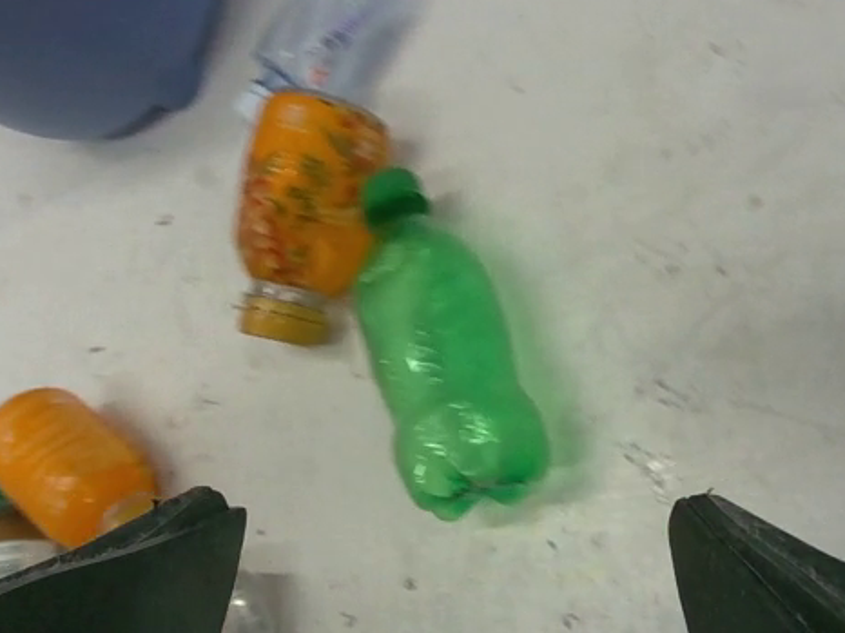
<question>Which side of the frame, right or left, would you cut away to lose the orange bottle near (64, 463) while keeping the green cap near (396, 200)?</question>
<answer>Left.</answer>
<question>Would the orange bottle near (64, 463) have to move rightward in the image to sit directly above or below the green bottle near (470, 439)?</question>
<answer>Yes.</answer>
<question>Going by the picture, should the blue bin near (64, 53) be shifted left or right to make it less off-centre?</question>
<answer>Right.</answer>
